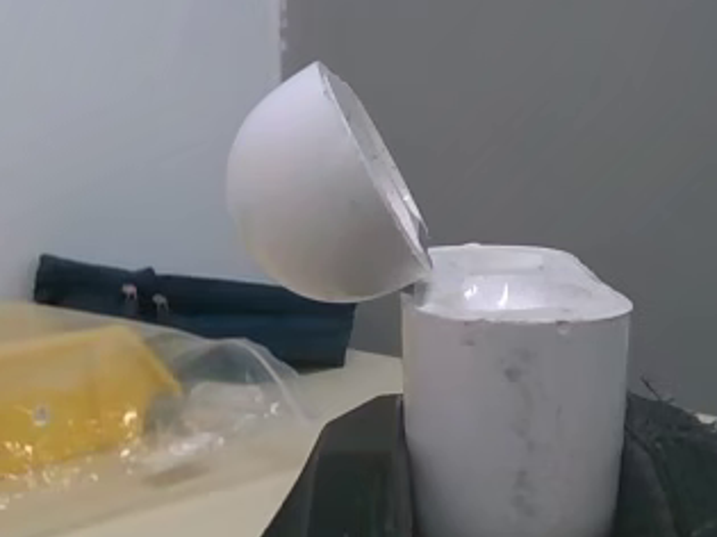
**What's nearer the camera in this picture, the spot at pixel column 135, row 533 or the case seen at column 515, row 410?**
The case seen at column 515, row 410.

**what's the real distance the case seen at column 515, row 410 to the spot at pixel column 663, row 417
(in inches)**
0.7 in.

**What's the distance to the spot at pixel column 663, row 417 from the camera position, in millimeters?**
83 mm.

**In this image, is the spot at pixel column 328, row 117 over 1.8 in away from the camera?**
Yes.

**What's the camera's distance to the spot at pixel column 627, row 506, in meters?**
0.077 m.

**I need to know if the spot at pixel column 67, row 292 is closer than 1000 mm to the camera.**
Yes.

